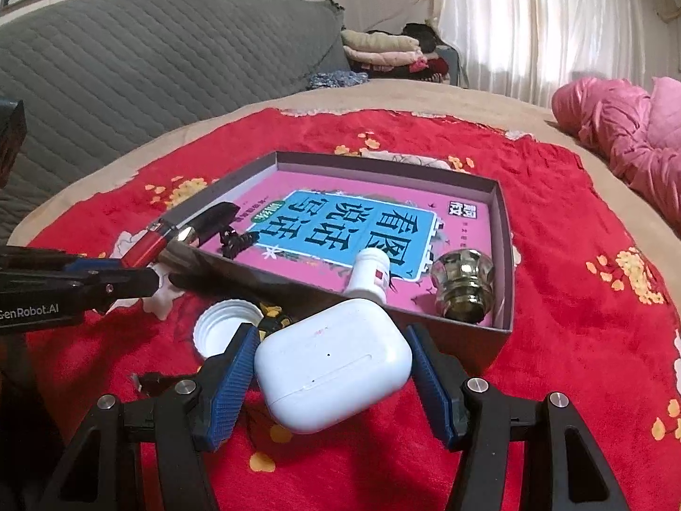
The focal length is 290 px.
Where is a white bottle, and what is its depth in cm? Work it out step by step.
Pixel: (369, 279)
Opposite edges: (352, 270), (389, 279)
Span in pixels = √((389 - 352)² + (279 - 270)²) = 38 px
True span ≈ 2.4 cm
Distance from the camera = focal length · true span / span in pixels = 290 · 2.4 / 38 = 18.3 cm
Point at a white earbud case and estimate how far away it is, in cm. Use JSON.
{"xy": [332, 364], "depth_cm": 9.6}
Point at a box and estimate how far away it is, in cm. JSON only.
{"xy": [366, 181], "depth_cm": 35.7}
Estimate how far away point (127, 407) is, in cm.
6.2
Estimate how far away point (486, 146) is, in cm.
47.3
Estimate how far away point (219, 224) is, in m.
0.272
